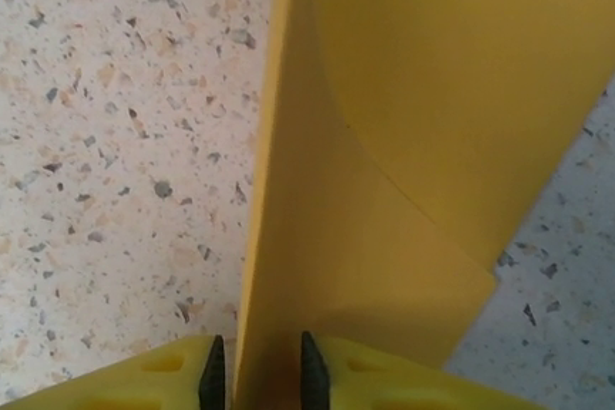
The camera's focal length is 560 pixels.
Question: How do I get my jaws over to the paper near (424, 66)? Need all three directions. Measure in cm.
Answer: 3.5 centimeters right, 3.6 centimeters up and 5.0 centimeters forward

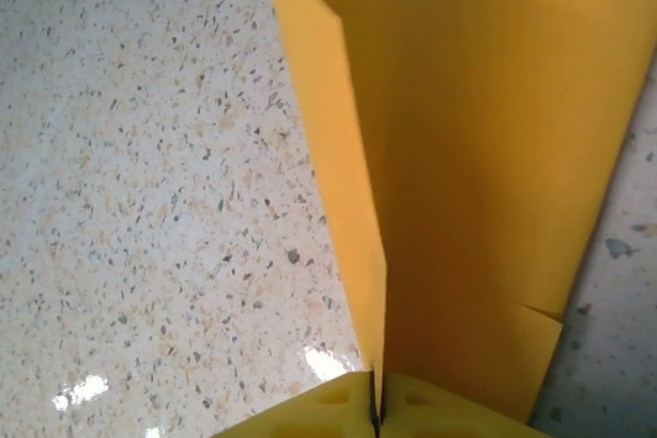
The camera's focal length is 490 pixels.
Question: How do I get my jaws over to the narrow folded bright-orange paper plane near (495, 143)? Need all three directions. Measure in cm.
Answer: 2.1 centimeters right, 4.6 centimeters up and 1.7 centimeters forward

